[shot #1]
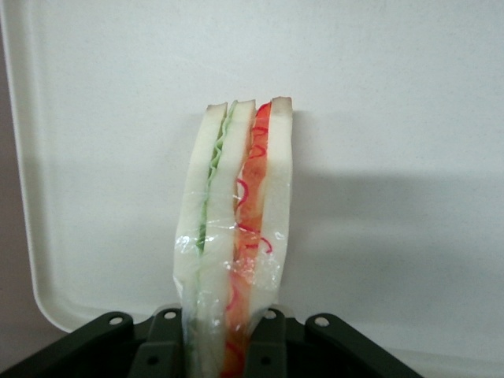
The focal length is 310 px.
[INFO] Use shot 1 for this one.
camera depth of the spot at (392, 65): 7.0 inches
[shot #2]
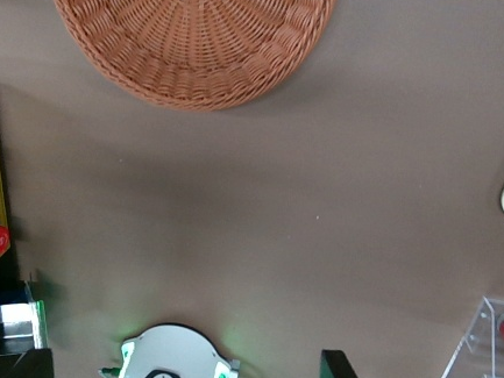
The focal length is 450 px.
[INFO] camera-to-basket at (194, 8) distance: 19.6 inches
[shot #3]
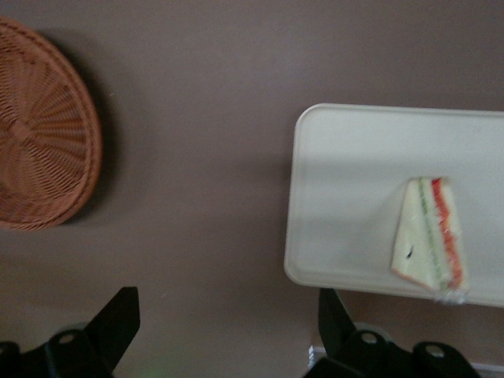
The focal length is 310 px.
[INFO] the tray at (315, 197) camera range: 17.1 inches
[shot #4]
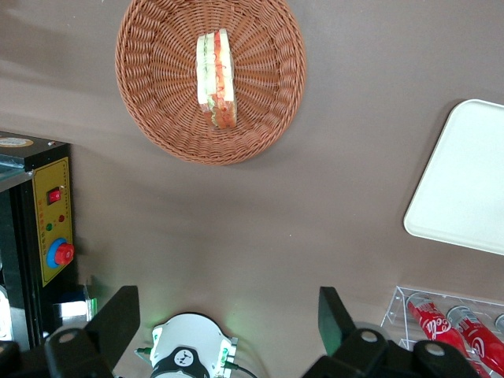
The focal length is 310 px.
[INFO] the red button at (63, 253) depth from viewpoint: 22.8 inches
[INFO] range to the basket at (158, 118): 20.5 inches
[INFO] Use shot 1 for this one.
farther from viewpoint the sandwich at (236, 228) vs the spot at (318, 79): the spot at (318, 79)
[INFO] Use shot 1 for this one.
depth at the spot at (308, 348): 4.2 inches
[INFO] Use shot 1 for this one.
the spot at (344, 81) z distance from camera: 7.2 inches
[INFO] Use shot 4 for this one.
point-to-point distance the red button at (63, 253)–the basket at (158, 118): 12.6 inches
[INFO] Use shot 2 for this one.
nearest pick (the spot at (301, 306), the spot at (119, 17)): the spot at (119, 17)
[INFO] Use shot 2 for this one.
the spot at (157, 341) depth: 27.0 inches
